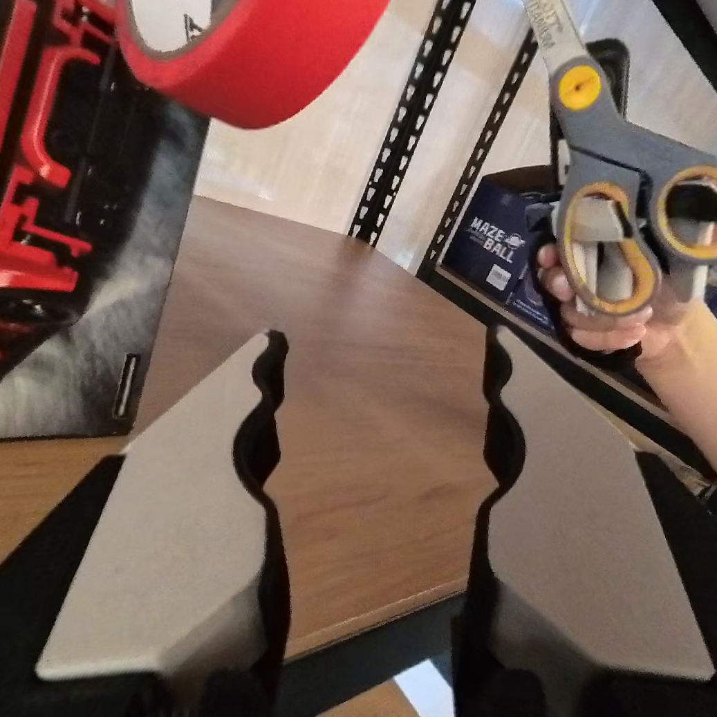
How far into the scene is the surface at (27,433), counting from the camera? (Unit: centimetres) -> 22.5 cm
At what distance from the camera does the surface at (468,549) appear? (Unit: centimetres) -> 27.4 cm
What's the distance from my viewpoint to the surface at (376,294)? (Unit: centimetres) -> 64.2 cm
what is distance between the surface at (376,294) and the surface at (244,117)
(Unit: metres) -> 0.496 m
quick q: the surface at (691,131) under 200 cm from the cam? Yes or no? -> yes
